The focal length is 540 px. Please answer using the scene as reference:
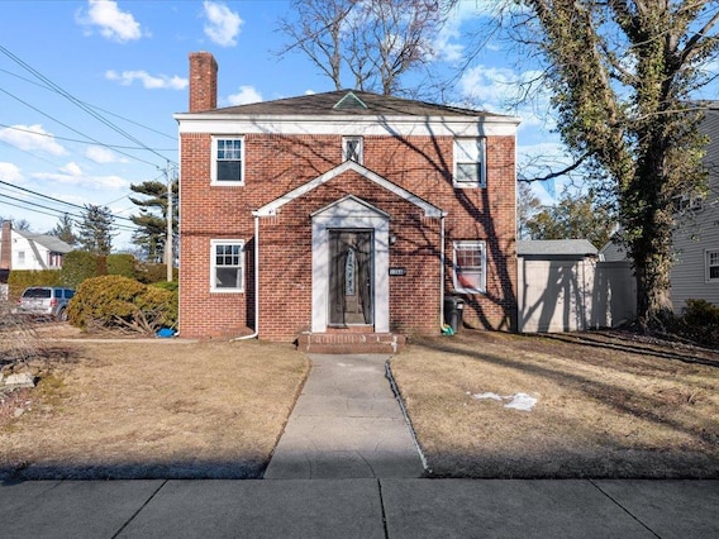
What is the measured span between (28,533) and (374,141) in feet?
44.0

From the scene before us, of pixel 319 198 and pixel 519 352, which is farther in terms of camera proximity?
pixel 319 198

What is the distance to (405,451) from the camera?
560 centimetres

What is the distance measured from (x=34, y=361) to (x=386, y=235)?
25.6 feet

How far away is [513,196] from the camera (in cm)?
1583

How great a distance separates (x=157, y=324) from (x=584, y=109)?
13.0 m

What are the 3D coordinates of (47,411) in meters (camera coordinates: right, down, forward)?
(-3.91, 1.78, 6.68)

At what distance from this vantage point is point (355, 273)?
13421 mm

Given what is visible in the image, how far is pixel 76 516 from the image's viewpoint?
405 cm

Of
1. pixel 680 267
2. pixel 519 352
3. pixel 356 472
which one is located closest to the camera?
pixel 356 472

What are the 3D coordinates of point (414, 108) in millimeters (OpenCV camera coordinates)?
(1706, -5011, 16693)

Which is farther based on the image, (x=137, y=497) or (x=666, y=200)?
(x=666, y=200)

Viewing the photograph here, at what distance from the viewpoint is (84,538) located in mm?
3722

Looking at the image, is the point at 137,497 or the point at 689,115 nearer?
the point at 137,497

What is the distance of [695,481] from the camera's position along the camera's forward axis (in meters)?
4.94

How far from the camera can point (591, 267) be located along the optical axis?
16634 mm

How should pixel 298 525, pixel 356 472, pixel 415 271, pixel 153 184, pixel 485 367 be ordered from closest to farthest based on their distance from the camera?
pixel 298 525, pixel 356 472, pixel 485 367, pixel 415 271, pixel 153 184

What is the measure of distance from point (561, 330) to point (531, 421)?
34.4 ft

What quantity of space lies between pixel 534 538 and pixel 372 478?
1558 millimetres

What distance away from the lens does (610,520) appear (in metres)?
4.08

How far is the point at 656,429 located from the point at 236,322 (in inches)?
442

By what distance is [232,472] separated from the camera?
497 cm

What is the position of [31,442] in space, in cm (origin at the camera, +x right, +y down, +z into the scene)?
(-350, 184, 569)
